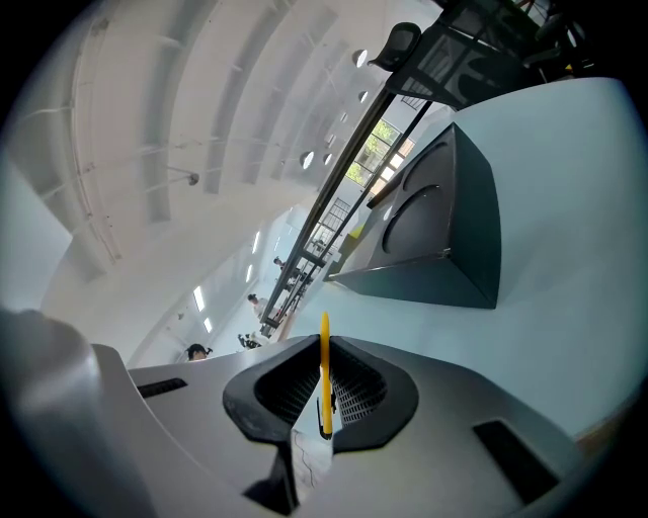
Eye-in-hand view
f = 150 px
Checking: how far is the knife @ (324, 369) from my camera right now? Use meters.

0.09 m, roughly.

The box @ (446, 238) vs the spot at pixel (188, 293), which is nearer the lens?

The nearer one is the box @ (446, 238).

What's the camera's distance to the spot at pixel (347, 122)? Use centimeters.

The depth is 468 cm.

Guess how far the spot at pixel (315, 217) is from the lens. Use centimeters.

The camera is 101 cm from the spot at pixel (315, 217).

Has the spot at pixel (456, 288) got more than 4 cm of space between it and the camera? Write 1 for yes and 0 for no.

1

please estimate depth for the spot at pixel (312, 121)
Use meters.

The camera is 4.08 m from the spot at pixel (312, 121).

